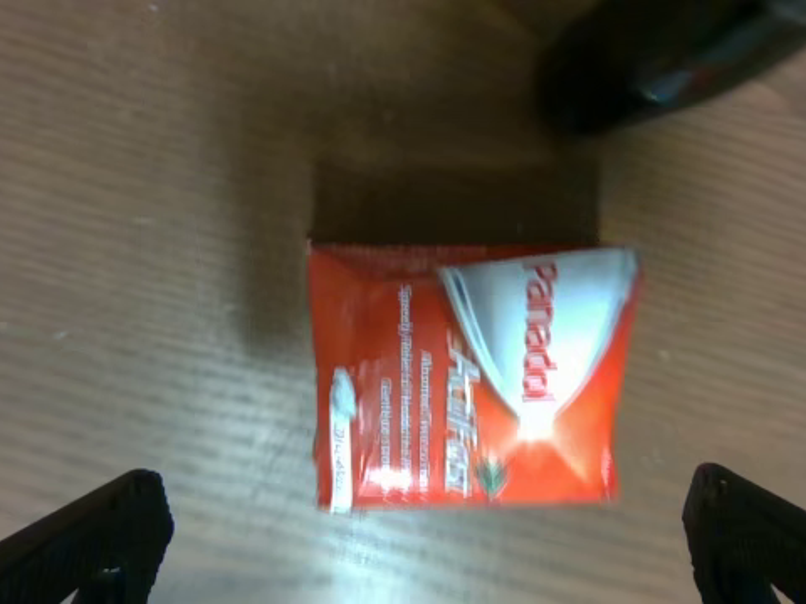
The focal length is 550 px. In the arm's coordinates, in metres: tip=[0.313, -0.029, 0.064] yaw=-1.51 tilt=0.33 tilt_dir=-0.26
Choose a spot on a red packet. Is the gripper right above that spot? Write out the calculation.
Red packet: at (471, 336)
Going straight down, the gripper lands at: (392, 412)
Offset right in the image ≈ 0.019 m
Offset up in the image ≈ 0.020 m
Image right, in the arm's axes = (cos(yaw), sin(yaw)) = (cos(-1.51), sin(-1.51)) = (0.061, -0.998)
Image up, in the arm's axes = (-sin(yaw), cos(yaw)) = (0.998, 0.061)
Move = offset right × image right + offset up × image up = 0.019 × (0.061, -0.998) + 0.020 × (0.998, 0.061) = (0.021, -0.018) m
New position = tip + move = (0.313, -0.029) + (0.021, -0.018) = (0.334, -0.047) m
Length of the move = √(0.021² + (-0.018)²) = 0.028 m
Lined up (within 0.02 m)? 0.028 ≥ 0.02, so no
